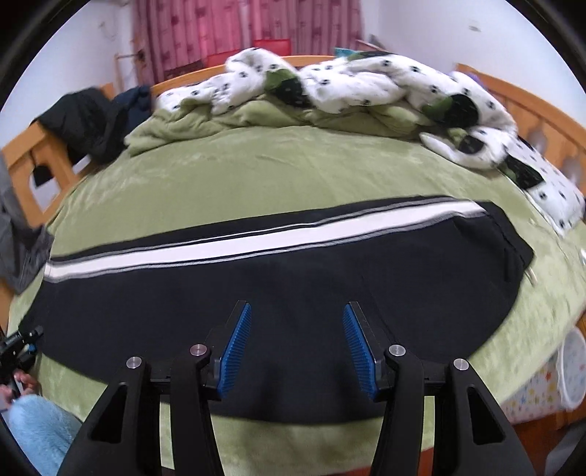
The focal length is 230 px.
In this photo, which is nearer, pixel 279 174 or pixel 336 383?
pixel 336 383

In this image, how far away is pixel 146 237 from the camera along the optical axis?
317 millimetres

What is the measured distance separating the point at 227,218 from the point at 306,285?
19.2 cm

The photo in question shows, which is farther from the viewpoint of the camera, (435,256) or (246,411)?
(435,256)

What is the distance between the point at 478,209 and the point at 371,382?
0.351 meters

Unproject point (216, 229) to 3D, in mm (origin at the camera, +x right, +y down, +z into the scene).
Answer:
(-117, -29, 310)

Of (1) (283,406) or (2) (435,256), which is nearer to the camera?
(1) (283,406)

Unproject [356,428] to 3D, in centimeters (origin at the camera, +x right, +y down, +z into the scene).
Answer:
(5.5, 16.6, 15.6)

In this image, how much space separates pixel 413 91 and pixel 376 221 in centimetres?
53.2

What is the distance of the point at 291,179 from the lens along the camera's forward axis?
436 mm

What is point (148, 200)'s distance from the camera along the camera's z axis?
0.426 metres

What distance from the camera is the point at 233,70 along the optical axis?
1.893 feet

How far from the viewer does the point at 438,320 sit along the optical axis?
0.680ft

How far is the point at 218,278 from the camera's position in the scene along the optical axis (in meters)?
0.260

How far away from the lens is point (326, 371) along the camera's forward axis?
0.192 m

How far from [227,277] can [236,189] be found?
0.225 m

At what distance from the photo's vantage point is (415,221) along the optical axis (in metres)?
0.295

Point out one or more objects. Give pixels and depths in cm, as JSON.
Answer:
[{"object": "green bed", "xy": [256, 172], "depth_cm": 46.2}]
